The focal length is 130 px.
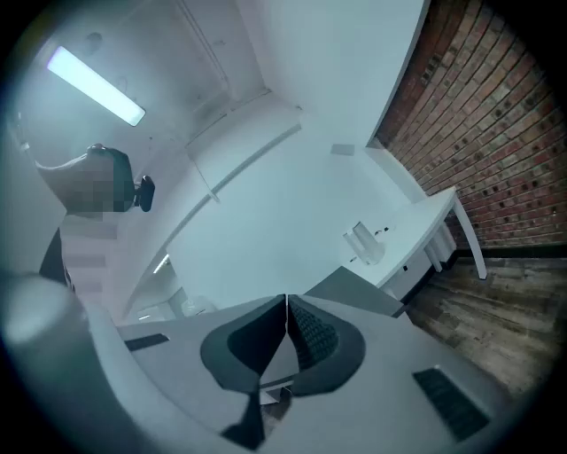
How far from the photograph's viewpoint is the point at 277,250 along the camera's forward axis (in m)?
1.065

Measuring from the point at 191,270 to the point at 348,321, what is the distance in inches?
61.05

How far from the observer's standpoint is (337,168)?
1.086 m

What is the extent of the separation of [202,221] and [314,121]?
56.93 inches

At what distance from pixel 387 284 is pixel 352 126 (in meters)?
1.143

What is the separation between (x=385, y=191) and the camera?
0.996 m

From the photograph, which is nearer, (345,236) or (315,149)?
(345,236)

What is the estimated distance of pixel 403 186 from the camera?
2.768 ft

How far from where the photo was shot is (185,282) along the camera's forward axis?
3.803 feet

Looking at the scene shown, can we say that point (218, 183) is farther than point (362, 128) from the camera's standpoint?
Yes

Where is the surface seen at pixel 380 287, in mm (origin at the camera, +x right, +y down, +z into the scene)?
(364, 234, 445)

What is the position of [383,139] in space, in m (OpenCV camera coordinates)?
(0.773, -0.730, 0.839)

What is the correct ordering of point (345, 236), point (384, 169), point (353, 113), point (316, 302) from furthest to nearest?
point (384, 169), point (353, 113), point (345, 236), point (316, 302)

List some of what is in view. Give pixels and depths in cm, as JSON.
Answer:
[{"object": "kettle", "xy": [363, 241], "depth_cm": 58.4}]

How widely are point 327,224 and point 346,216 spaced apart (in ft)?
0.567

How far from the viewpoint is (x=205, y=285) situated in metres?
1.118

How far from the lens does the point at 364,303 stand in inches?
15.21

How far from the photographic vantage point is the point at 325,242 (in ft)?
3.343
